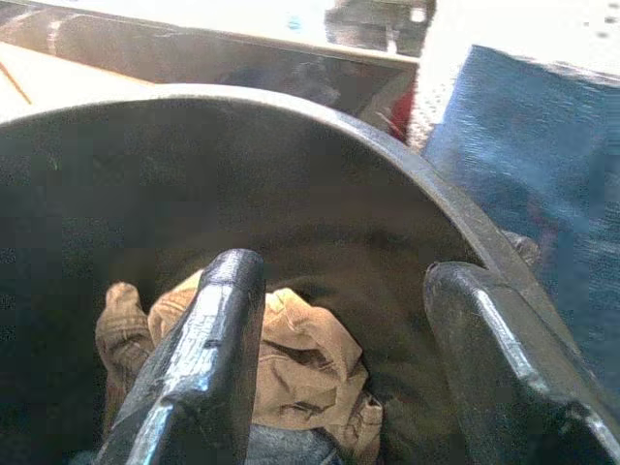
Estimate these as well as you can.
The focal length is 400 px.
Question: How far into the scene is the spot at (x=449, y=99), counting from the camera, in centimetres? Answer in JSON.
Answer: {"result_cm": 25.0}

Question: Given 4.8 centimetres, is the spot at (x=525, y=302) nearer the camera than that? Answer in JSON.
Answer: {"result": false}

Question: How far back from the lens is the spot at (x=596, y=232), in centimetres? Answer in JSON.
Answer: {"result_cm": 19.6}

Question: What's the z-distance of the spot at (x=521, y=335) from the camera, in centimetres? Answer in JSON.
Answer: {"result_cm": 6.5}

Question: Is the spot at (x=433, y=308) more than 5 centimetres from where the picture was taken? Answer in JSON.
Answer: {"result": true}

